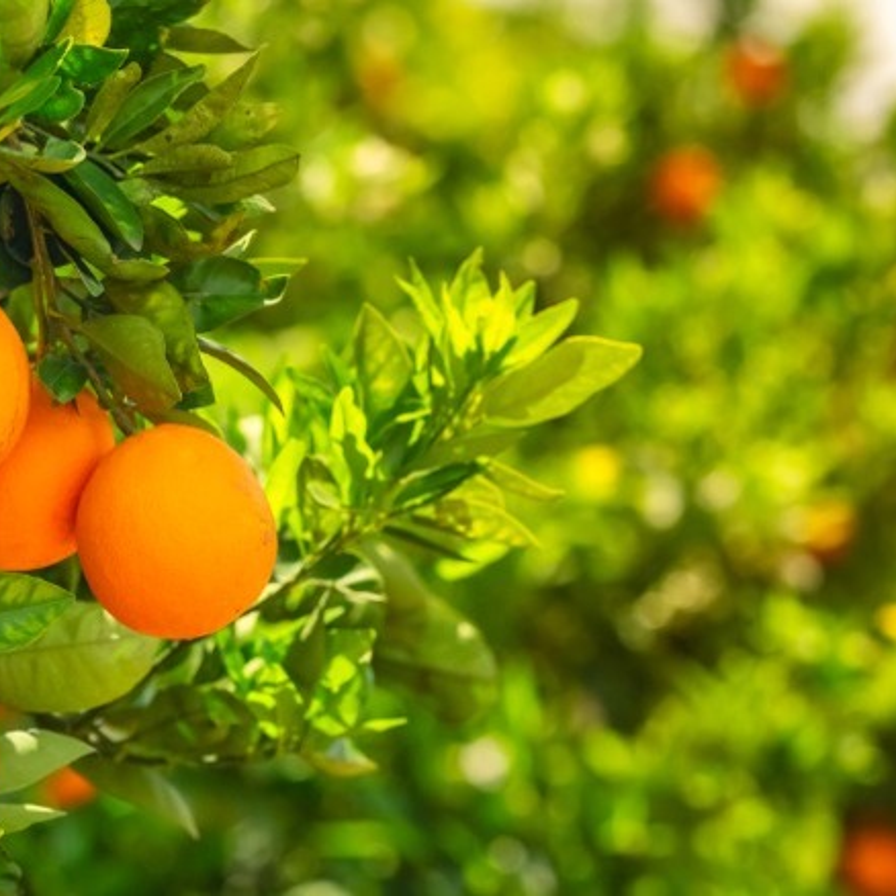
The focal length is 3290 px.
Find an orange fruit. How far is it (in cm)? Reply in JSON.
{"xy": [176, 532], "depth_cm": 118.1}
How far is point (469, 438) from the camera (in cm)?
138.8
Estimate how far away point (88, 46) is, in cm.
116.6
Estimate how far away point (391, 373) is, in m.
1.41
